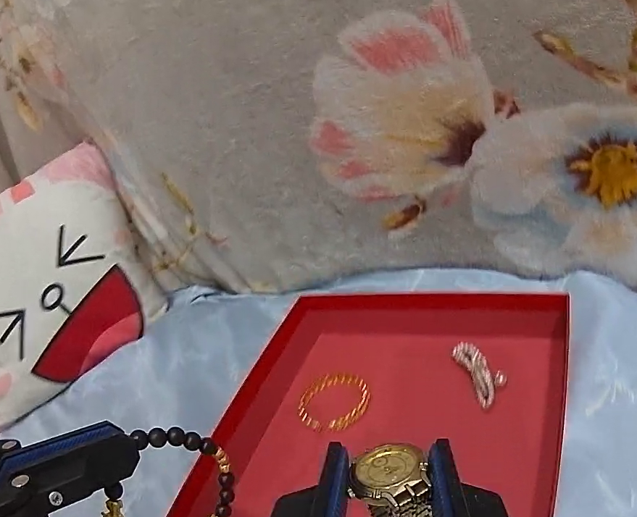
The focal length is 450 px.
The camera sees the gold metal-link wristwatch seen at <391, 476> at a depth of 4 inches.
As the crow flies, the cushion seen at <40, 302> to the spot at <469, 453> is 22 inches.
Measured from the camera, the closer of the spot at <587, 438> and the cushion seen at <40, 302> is the spot at <587, 438>.
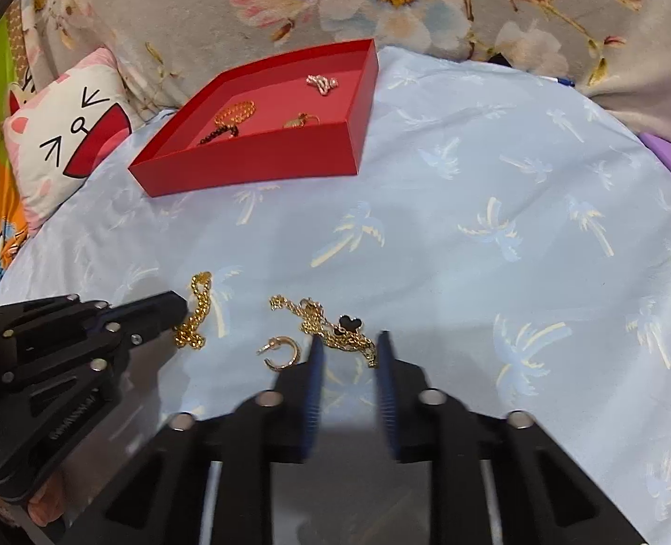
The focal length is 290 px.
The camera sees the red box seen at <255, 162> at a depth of 9 inches.
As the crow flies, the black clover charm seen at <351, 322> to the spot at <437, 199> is 4 inches.
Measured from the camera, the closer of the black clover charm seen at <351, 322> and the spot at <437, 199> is the black clover charm seen at <351, 322>.
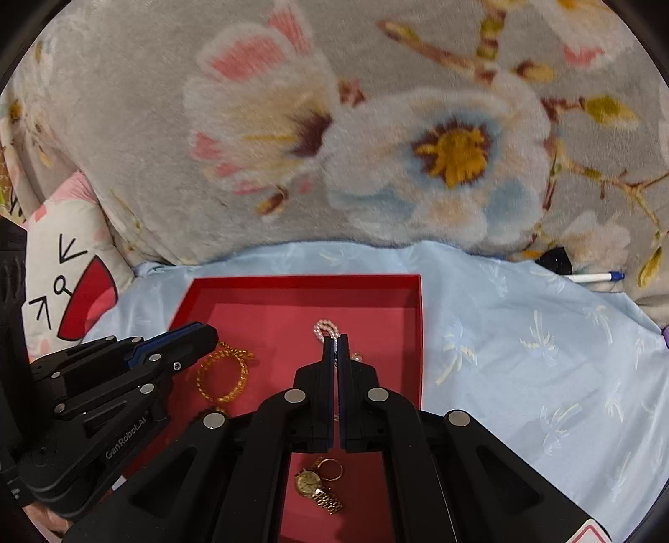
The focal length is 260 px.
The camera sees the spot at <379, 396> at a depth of 3 inches.
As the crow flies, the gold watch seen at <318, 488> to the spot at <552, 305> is 11 inches.
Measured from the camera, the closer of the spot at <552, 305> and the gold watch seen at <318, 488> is the gold watch seen at <318, 488>.
